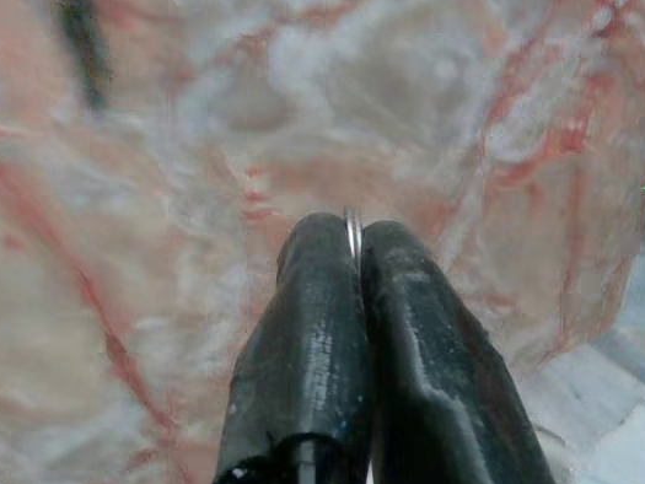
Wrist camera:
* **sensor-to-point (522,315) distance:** 70.9 cm
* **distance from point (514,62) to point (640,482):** 79.7 cm
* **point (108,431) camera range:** 47.0 cm
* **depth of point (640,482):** 85.7 cm
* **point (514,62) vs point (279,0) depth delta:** 12.6 cm
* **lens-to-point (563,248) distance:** 68.2 cm
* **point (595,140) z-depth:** 60.9 cm
